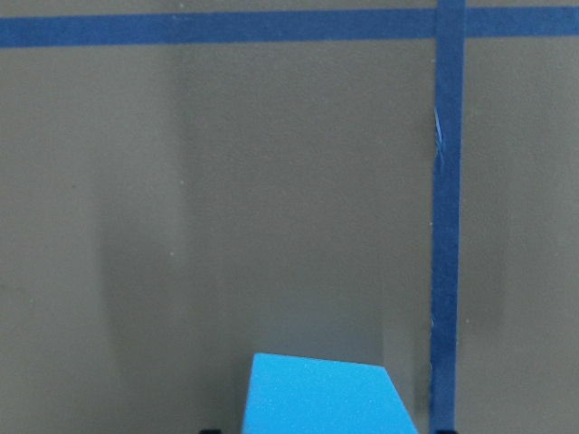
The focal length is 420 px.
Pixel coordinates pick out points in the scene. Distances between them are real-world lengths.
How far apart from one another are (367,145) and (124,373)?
0.417 feet

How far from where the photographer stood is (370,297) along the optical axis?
0.522ft

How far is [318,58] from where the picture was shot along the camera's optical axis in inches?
5.80

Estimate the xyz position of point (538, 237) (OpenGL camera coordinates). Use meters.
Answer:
(0.094, -0.008, -0.157)

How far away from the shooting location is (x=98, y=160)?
0.150 meters

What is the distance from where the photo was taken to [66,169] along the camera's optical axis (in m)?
0.151

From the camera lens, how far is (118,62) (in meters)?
0.146

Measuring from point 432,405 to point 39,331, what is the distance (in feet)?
0.510

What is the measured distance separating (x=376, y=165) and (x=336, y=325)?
0.063 metres

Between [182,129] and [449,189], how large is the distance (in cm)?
10.0

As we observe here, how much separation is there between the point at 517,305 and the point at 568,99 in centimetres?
7.9

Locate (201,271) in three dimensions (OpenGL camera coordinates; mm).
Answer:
(-33, -21, -157)

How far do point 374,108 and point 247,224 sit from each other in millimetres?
63

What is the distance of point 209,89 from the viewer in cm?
14.8

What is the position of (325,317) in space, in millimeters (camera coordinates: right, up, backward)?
(14, -39, -160)

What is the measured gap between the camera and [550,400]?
0.545 feet

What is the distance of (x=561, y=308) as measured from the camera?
0.529ft

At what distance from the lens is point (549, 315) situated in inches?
6.36
